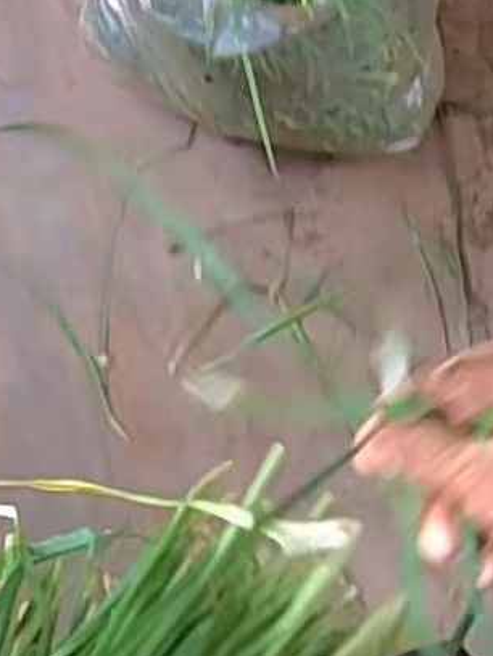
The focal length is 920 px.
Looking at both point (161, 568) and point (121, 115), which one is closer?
point (161, 568)

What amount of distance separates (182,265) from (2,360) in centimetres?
28.3

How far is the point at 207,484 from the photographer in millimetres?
501

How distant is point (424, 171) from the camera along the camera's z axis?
1342mm

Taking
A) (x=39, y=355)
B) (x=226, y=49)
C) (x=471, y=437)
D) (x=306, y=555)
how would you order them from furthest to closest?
(x=39, y=355)
(x=226, y=49)
(x=306, y=555)
(x=471, y=437)

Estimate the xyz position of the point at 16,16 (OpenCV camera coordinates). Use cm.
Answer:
(-37.1, -50.1, 144.4)

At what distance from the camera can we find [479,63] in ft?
4.539

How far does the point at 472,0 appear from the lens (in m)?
1.400

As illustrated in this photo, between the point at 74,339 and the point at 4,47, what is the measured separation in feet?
1.636

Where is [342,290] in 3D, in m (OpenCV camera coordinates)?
(0.133, -0.052, 1.282)

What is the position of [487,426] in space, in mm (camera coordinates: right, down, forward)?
(92, 37, 357)

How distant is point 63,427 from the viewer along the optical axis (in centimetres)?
126.9

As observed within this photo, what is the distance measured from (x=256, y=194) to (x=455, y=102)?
337 millimetres

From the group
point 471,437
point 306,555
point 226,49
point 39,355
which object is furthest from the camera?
point 39,355

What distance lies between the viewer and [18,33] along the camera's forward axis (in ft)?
4.697

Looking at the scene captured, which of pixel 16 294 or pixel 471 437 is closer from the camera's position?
pixel 471 437

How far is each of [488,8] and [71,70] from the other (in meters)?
0.660

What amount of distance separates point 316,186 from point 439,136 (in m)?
0.198

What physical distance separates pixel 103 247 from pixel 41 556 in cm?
81.5

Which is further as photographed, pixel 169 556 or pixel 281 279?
pixel 281 279

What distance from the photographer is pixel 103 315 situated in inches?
51.25

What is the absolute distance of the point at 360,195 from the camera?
4.387 feet

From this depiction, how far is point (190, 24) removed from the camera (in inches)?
42.79
